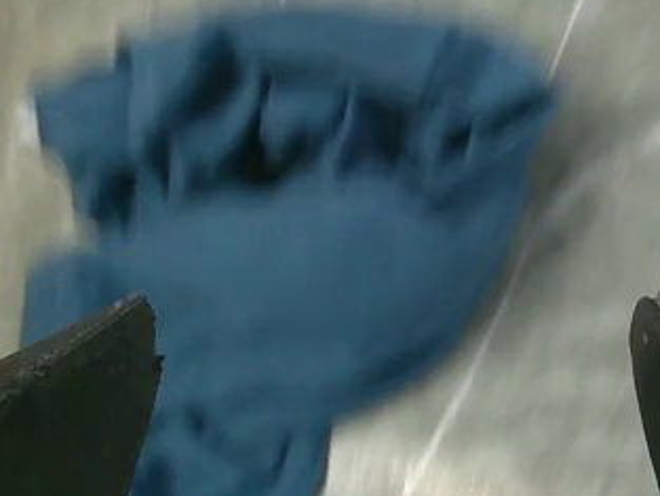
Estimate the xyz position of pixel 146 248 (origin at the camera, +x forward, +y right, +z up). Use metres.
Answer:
(0.376, -0.080, 0.000)

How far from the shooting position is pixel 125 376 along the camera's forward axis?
0.139 meters

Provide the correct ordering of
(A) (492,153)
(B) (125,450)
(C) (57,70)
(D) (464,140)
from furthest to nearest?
(C) (57,70), (D) (464,140), (A) (492,153), (B) (125,450)

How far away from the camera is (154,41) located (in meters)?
0.416

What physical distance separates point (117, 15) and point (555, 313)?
361 mm

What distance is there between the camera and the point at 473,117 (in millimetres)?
363

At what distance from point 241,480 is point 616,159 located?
0.739 feet

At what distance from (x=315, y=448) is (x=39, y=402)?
0.918 ft

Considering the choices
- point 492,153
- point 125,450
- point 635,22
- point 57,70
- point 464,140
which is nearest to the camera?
point 125,450

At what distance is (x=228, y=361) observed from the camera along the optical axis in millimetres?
370

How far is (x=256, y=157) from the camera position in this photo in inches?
15.89

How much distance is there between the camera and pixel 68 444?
0.119 meters

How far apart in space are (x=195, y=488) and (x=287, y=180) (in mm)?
145

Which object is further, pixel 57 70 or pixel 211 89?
pixel 57 70

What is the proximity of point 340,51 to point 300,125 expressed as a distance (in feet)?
0.122

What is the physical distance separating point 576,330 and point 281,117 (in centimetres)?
16.1

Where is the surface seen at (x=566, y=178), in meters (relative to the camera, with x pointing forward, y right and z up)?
(0.384, 0.112, 0.033)

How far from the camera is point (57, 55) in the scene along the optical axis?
0.568 meters

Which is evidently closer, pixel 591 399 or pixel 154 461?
pixel 591 399

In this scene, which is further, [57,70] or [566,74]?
[57,70]

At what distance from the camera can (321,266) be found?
1.120 ft

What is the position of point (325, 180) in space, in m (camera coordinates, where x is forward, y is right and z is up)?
(0.372, -0.001, 0.030)

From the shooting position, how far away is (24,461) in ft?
0.351
